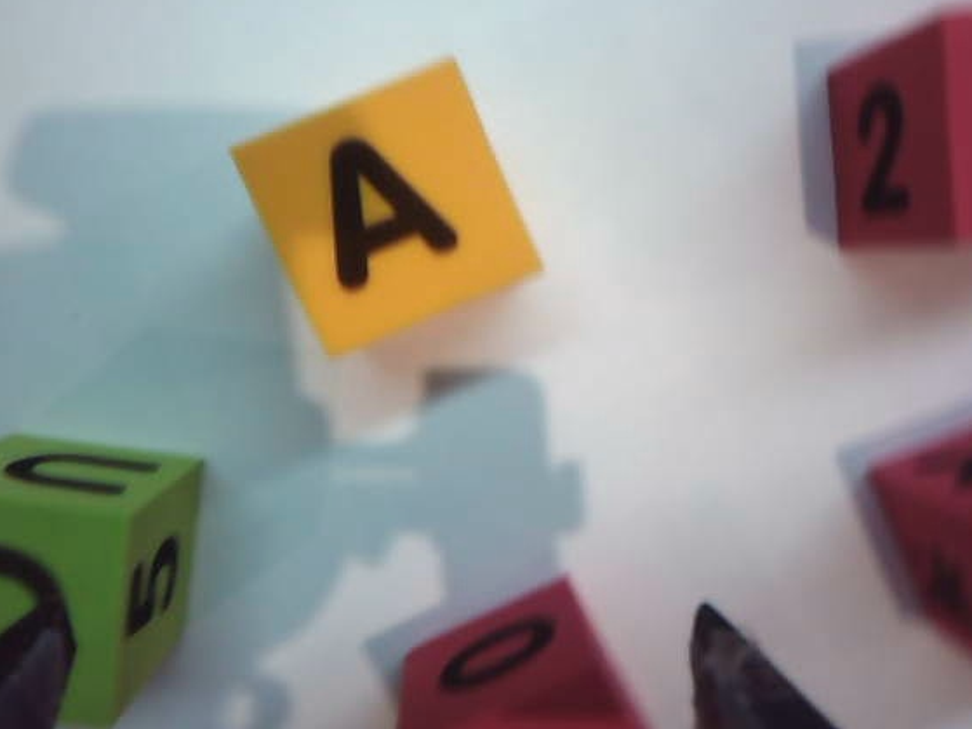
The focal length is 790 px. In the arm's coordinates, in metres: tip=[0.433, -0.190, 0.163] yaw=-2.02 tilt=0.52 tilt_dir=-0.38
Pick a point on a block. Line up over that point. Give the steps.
Block: at (379, 195)
Spot straight below the gripper: (437, 461)
Offset right in the picture ≈ -0.010 m
Offset up in the picture ≈ 0.063 m
Picture right, in the arm's axes = (cos(yaw), sin(yaw)) = (cos(-2.02), sin(-2.02)) = (-0.434, -0.901)
Picture up, in the arm's axes = (-sin(yaw), cos(yaw)) = (0.901, -0.434)
Move = offset right × picture right + offset up × picture up = -0.010 × (-0.434, -0.901) + 0.063 × (0.901, -0.434) = (0.061, -0.018) m
Goal = tip + move = (0.433, -0.190) + (0.061, -0.018) = (0.494, -0.208) m
Distance to move = √(0.061² + (-0.018)²) = 0.064 m
Lined up to begin with (within 0.02 m)? 0.064 ≥ 0.02, so no
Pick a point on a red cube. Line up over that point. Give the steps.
Red cube: at (913, 103)
Spot straight below the gripper: (437, 461)
Offset right in the picture ≈ 0.103 m
Offset up in the picture ≈ 0.088 m
Picture right, in the arm's axes = (cos(yaw), sin(yaw)) = (cos(-2.02), sin(-2.02)) = (-0.434, -0.901)
Picture up, in the arm's axes = (-sin(yaw), cos(yaw)) = (0.901, -0.434)
Move = offset right × picture right + offset up × picture up = 0.103 × (-0.434, -0.901) + 0.088 × (0.901, -0.434) = (0.035, -0.131) m
Goal = tip + move = (0.433, -0.190) + (0.035, -0.131) = (0.468, -0.321) m
Distance to move = √(0.035² + (-0.131)²) = 0.136 m
Lined up to begin with (within 0.02 m)? 0.136 ≥ 0.02, so no
